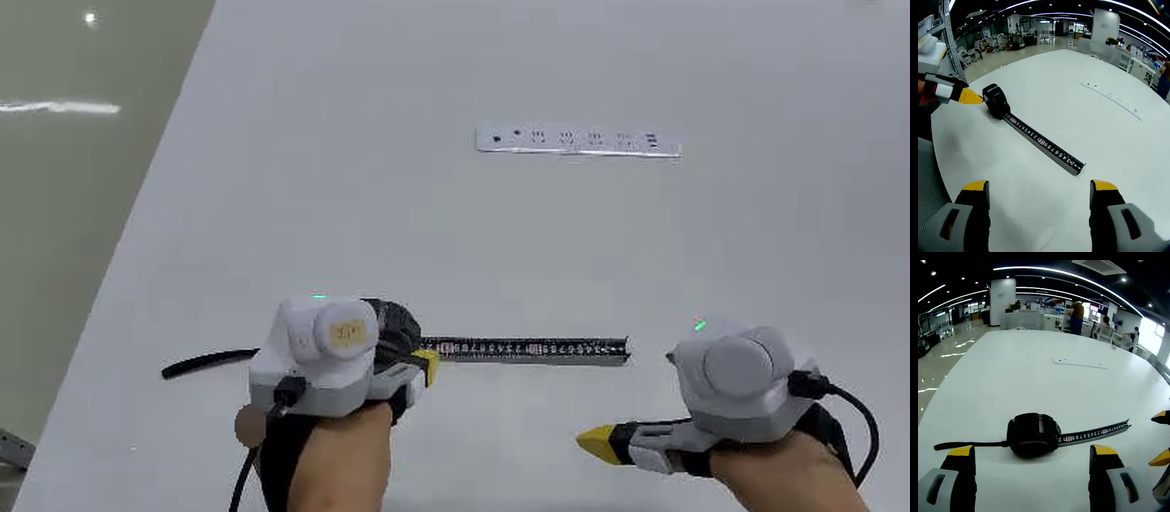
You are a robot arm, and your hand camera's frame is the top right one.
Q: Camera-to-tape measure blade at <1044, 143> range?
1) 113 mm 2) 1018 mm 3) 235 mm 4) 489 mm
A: 3
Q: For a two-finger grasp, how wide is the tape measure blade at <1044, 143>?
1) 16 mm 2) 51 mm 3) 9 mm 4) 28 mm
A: 4
